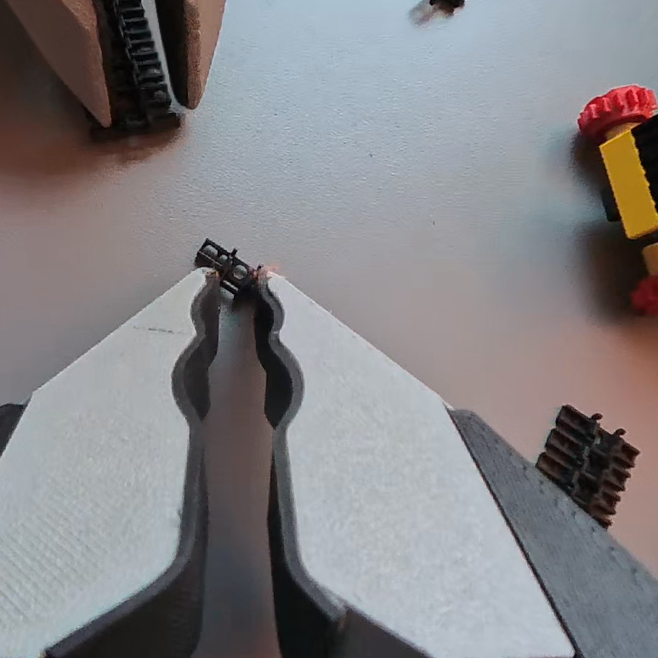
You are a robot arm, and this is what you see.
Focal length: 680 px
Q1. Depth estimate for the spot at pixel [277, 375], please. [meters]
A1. That's 0.109 meters.

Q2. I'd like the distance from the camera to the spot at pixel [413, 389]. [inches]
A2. Estimated at 4.0 inches.

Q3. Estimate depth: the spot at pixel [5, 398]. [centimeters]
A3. That's 13.4 centimeters.

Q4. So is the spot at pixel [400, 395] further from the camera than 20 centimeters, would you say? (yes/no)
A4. No.

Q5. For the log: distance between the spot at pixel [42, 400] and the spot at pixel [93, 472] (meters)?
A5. Approximately 0.018 meters.

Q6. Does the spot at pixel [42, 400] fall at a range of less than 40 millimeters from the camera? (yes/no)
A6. No.

